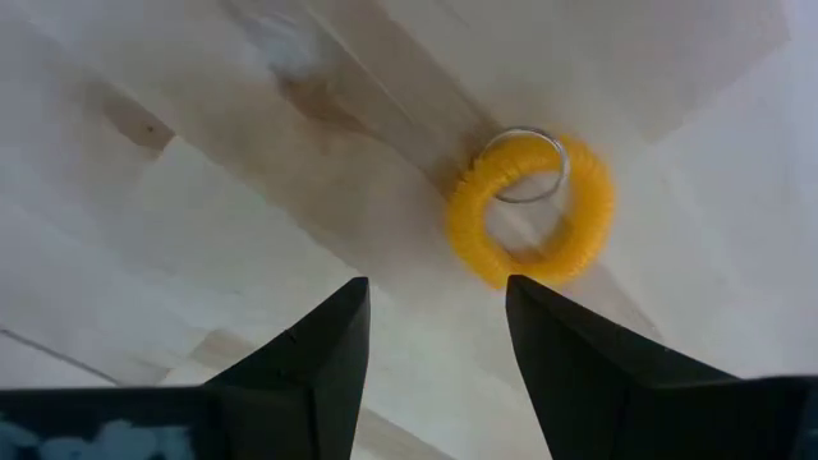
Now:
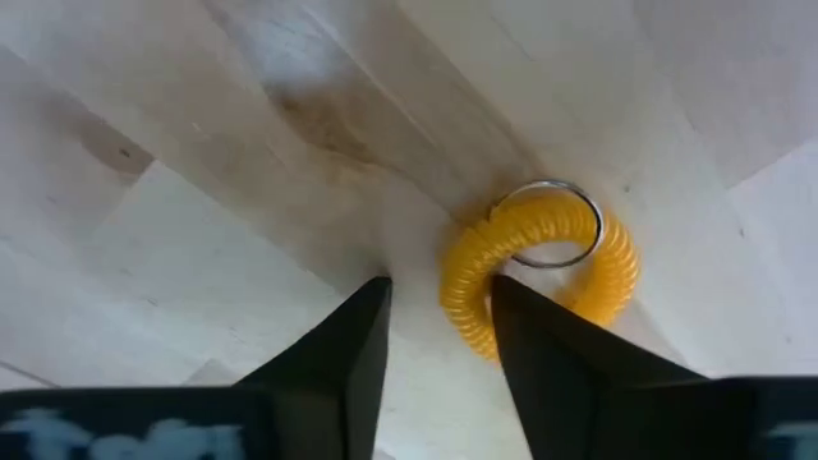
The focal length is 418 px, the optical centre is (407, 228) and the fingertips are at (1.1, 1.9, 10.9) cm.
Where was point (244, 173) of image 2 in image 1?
[252, 146]
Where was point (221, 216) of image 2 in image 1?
[232, 186]
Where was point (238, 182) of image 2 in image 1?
[246, 154]
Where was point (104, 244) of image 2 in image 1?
[127, 218]
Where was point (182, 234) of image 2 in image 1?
[197, 204]
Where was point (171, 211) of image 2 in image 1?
[188, 182]
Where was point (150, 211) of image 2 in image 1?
[169, 183]
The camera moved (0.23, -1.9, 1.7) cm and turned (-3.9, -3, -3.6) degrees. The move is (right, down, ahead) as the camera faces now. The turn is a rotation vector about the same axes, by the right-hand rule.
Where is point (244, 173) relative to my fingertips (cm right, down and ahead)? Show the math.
Same point in image 1: (252, 146)
Lens distortion: small
With the camera's turn undone = (252, 146) rotated by (3.9, 3, 3.6) degrees = (280, 109)
Parallax in y = 109 - 173 = -64 px
Pixels from centre = 109 - 228 = -119 px
Depth = (focal length * move down - pixels from centre * move ahead) / parallax = (418 * (-1.9) - (-119) * 1.7) / (-64) = (-794.2 - (-202.3)) / (-64) = -591.9 / (-64) = 9.2 cm
Right of the camera = (x - centre x) * depth / focal length = (244 - 407) * 9.2 / 418 = -3.6 cm
Down from the camera = (y - centre y) * depth / focal length = (173 - 228) * 9.2 / 418 = -1.2 cm
Offset = (right, down, depth) - fingertips = (-3.6, -1.2, 9.2) - (1.1, 1.9, 10.9) = (-4.7, -3.1, -1.7) cm
Would the fingertips close on that exact spot? no
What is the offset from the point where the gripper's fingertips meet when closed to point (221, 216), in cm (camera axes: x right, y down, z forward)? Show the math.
Same point in image 1: (232, 186)
Lens distortion: small
With the camera's turn undone = (232, 186) rotated by (3.9, 3, 3.6) degrees = (259, 148)
Parallax in y = 148 - 216 = -68 px
Pixels from centre = 148 - 228 = -80 px
Depth = (focal length * move down - pixels from centre * move ahead) / parallax = (418 * (-1.9) - (-80) * 1.7) / (-68) = (-794.2 - (-136)) / (-68) = -658.2 / (-68) = 9.7 cm
Right of the camera = (x - centre x) * depth / focal length = (221 - 407) * 9.7 / 418 = -4.3 cm
Down from the camera = (y - centre y) * depth / focal length = (216 - 228) * 9.7 / 418 = -0.3 cm
Offset = (right, down, depth) - fingertips = (-4.3, -0.3, 9.7) - (1.1, 1.9, 10.9) = (-5.4, -2.2, -1.2) cm
Would the fingertips close on that exact spot? no
